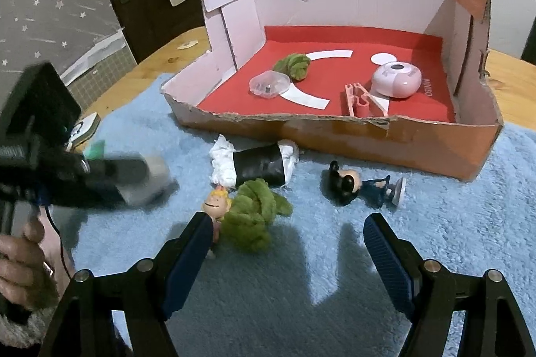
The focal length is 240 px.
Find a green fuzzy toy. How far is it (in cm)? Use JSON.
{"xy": [257, 206], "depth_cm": 14.0}
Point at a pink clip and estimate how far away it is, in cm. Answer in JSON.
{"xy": [361, 103], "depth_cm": 19.4}
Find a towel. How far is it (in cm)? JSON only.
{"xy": [298, 325], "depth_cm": 10.5}
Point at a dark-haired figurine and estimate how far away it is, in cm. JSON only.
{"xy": [346, 186], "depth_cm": 14.3}
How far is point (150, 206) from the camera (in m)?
0.176
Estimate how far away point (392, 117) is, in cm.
11.5
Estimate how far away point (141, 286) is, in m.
0.056
